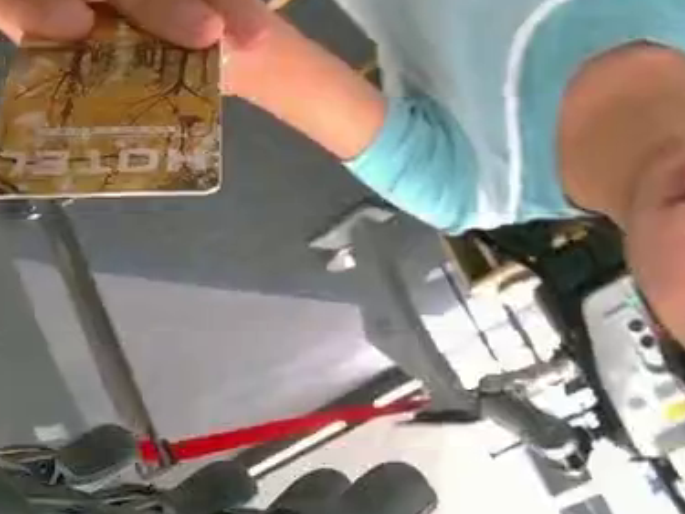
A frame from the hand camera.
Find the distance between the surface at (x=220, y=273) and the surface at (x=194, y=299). 0.221 m
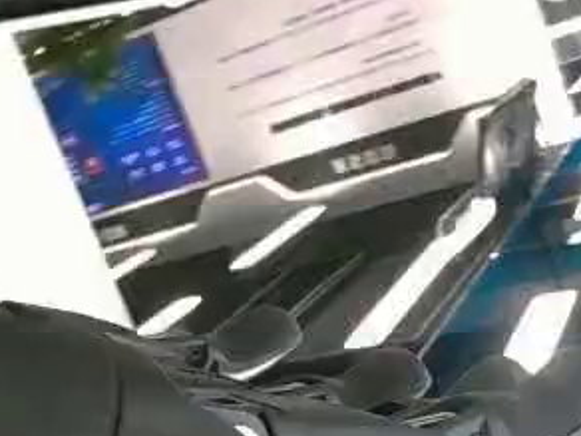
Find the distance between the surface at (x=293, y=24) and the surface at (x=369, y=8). 0.720 m
